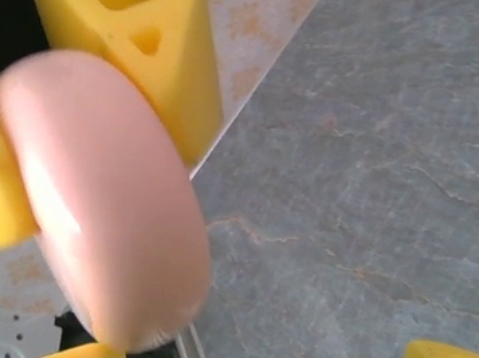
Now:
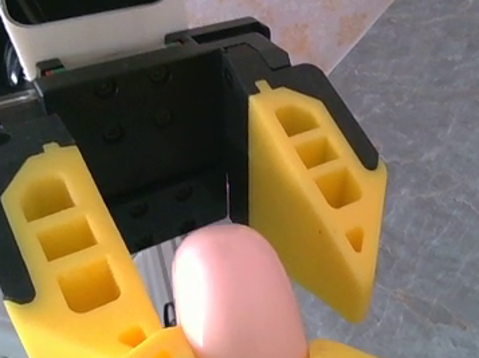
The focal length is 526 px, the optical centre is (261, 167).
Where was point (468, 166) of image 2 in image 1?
[421, 131]
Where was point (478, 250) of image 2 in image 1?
[434, 218]
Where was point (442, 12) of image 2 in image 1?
out of view
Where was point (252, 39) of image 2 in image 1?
moved
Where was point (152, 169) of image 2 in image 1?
moved
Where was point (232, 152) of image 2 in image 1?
moved
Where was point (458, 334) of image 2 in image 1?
[418, 309]
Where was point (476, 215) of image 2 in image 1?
[431, 181]
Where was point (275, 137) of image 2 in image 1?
moved
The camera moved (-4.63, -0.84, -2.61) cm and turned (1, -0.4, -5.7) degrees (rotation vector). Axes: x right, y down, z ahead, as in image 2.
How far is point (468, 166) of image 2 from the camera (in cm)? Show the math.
In image 1: (421, 131)
Lens distortion: small
Corrected for the turn = (421, 131) rotated by (-1, 0.4, 5.7) degrees = (427, 156)
Disparity in x = 427 − 468 = -41 px
Pixels from centre = 427 − 261 = 166 px
Depth = (focal length × move right − pixels from centre × move ahead) ÷ disparity = (526 × (-4.63) − 166 × (-2.61)) ÷ (-41) = (-2435.38 − (-433.26)) ÷ (-41) = -2002.12 ÷ (-41) = 48.8 cm
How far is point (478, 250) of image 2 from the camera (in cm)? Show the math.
In image 1: (434, 218)
Lens distortion: small
Corrected for the turn = (434, 218) rotated by (-1, 0.4, 5.7) degrees = (432, 245)
Disparity in x = 432 − 478 = -46 px
Pixels from centre = 432 − 261 = 171 px
Depth = (focal length × move right − pixels from centre × move ahead) ÷ disparity = (526 × (-4.63) − 171 × (-2.61)) ÷ (-46) = (-2435.38 − (-446.31)) ÷ (-46) = -1989.07 ÷ (-46) = 43.2 cm
